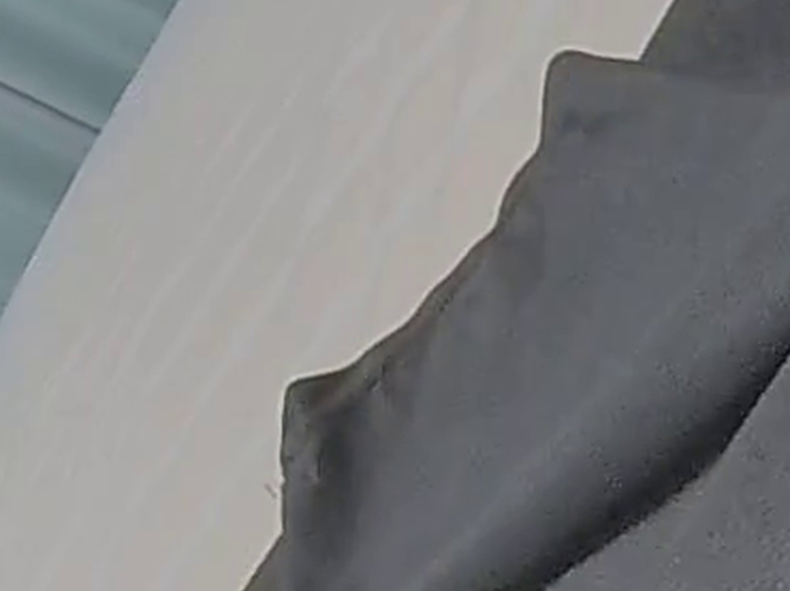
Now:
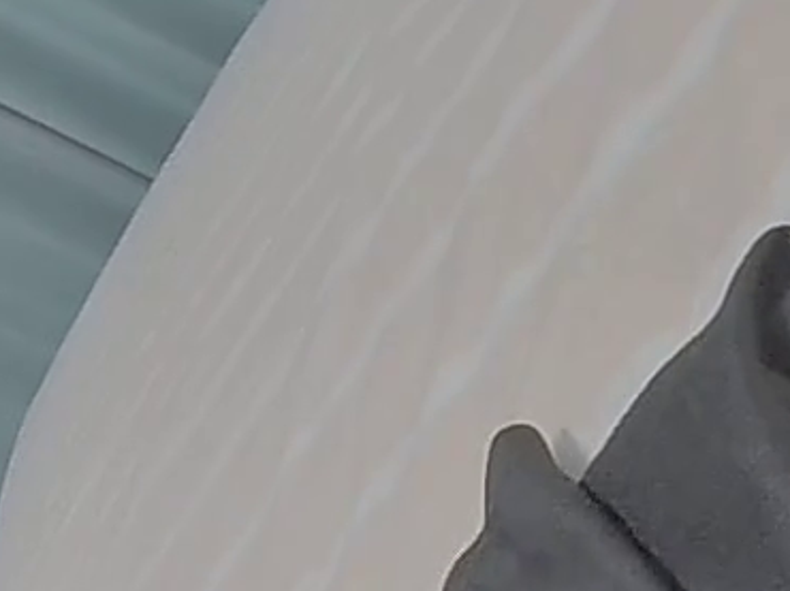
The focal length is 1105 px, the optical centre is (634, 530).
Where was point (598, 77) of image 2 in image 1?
out of view
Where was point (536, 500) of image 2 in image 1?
[594, 82]
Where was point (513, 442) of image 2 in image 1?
[566, 61]
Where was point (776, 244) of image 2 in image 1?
out of view
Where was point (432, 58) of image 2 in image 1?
out of view
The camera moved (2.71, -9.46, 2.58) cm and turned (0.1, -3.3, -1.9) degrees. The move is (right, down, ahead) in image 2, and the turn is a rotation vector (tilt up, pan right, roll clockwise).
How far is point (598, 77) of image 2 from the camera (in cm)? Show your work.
In image 1: out of view, so can't triangulate
Depth ≈ 30.5 cm
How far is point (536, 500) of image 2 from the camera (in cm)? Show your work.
In image 1: (594, 82)
Lens distortion: too large to triangulate
Depth ≈ 21.4 cm
